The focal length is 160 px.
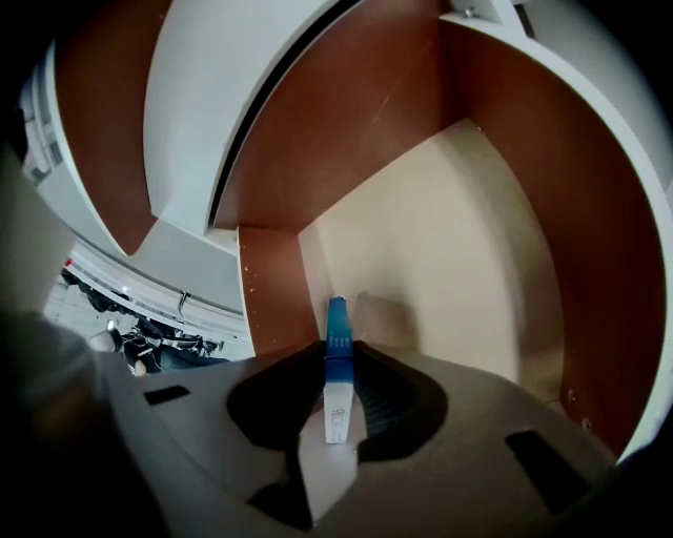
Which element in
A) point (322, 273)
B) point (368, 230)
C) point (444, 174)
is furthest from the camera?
point (322, 273)

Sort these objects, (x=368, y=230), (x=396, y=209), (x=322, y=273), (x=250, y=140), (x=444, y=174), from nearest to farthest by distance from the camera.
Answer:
(x=250, y=140)
(x=444, y=174)
(x=396, y=209)
(x=368, y=230)
(x=322, y=273)

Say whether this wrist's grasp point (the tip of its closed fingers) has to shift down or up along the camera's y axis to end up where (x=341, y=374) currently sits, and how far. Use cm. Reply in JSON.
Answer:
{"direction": "down", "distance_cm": 2.3}

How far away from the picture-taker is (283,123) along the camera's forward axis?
87 mm

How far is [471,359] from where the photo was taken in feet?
0.309

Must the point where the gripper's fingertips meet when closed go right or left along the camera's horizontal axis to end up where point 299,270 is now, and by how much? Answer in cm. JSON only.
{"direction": "left", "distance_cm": 4.9}

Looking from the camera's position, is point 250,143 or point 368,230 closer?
point 250,143

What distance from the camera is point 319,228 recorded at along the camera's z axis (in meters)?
0.222

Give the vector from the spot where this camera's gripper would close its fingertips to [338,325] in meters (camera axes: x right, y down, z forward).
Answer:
(0.007, -0.005, 0.012)

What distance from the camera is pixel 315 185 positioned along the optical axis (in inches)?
6.48

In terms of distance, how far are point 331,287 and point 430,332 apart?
0.123 meters

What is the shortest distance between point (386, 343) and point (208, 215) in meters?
0.232

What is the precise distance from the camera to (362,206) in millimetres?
177

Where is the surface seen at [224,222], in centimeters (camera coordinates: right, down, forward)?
(-13.8, -5.1, 16.6)

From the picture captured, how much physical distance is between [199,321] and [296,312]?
552 millimetres

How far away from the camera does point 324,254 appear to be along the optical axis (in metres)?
0.212

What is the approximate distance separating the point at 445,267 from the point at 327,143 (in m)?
0.145

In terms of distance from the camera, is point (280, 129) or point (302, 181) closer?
point (280, 129)

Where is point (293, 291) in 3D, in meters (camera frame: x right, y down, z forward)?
(-0.059, 0.038, 0.209)

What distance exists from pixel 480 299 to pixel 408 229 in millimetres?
86

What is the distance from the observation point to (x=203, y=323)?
484 millimetres

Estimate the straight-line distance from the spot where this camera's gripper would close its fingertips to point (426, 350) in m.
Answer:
0.092

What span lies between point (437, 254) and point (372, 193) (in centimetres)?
9.6

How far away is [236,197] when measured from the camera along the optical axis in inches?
5.44

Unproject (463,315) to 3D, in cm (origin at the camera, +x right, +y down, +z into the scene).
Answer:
(10.1, 4.2, 10.5)

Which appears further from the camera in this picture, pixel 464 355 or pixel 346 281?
pixel 346 281

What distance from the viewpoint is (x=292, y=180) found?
14.8cm
